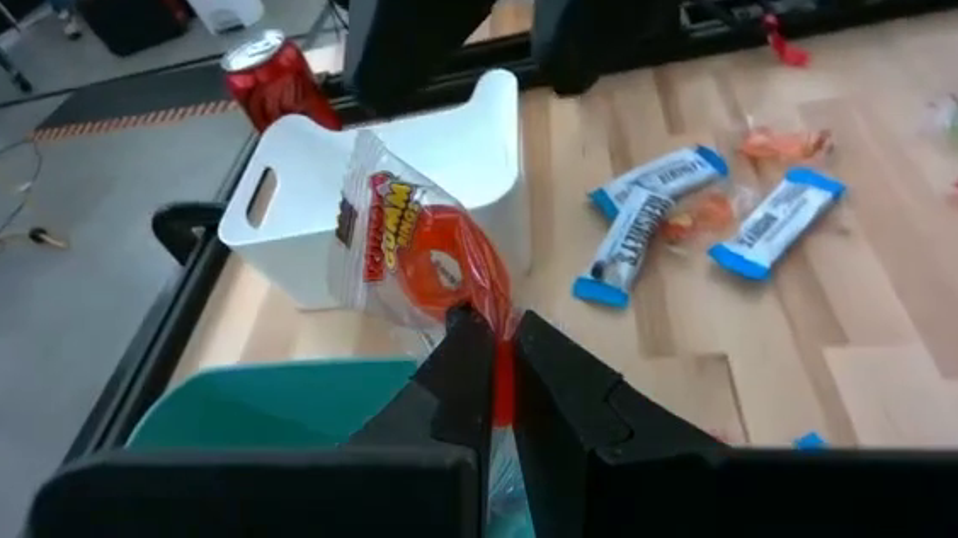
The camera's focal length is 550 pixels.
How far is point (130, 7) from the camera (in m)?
3.236
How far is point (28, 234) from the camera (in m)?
2.317
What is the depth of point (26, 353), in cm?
179.5
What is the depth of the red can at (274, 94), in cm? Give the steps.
Actual size: about 6.0 cm
Edges: (245, 111), (312, 74)
Size in pixels = sqrt((312 - 245)^2 + (111 - 74)^2) = 77 px
Distance = focal length * actual size / size in pixels = 550 * 6.0 / 77 = 42.9 cm
